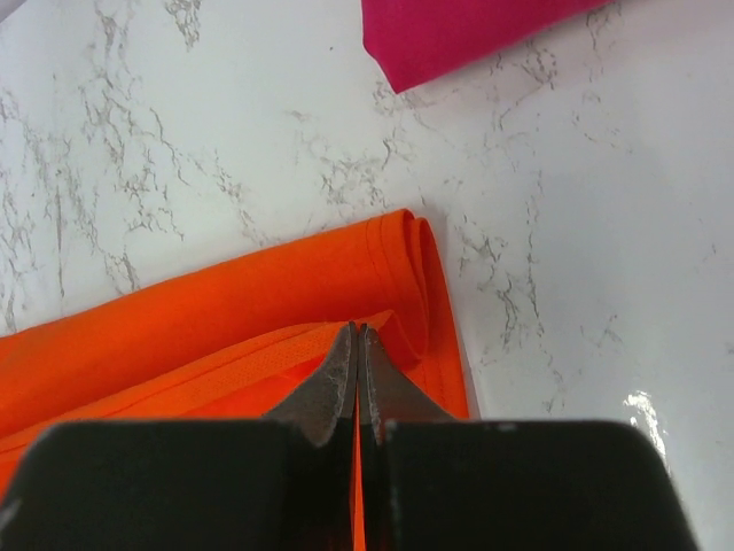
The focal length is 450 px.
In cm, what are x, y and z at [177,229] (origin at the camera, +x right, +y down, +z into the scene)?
(-11.5, -2.9, 27.2)

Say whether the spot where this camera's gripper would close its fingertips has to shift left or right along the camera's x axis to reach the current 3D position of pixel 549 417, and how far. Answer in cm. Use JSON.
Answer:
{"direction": "right", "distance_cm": 7.2}

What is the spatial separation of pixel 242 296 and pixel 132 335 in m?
0.090

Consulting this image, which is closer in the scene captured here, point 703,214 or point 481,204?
point 703,214

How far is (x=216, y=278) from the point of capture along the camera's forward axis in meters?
0.235

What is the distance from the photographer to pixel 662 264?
0.513 ft

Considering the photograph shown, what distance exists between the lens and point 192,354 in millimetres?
248

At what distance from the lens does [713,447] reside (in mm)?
145

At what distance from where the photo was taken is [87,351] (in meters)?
0.287

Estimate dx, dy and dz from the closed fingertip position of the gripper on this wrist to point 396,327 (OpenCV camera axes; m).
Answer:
(0.015, 0.000, 0.033)

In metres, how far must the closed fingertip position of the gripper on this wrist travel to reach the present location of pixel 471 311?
0.059

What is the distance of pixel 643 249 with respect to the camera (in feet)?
0.523

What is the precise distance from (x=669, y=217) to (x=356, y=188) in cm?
12.9

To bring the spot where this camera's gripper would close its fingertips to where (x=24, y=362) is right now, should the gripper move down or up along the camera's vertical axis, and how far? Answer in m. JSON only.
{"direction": "down", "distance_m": 0.040}

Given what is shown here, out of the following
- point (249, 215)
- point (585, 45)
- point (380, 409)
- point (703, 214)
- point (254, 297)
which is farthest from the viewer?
point (249, 215)

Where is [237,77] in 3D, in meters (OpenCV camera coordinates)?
(-0.074, -0.116, 0.261)

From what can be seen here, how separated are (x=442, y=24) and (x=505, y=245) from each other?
87 mm

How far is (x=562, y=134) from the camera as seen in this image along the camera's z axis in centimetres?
17.5

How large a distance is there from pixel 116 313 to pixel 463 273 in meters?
0.214

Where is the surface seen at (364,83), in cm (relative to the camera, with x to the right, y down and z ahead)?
(0.0, -9.5, 22.0)

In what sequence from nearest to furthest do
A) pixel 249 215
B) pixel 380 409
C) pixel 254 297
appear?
1. pixel 380 409
2. pixel 254 297
3. pixel 249 215

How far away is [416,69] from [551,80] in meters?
0.055

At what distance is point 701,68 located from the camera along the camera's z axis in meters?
0.156

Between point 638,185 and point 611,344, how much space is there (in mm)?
59

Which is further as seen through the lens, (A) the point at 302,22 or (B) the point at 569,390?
(A) the point at 302,22

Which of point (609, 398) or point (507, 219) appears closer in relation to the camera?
point (609, 398)

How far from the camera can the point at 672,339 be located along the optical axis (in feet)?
0.502
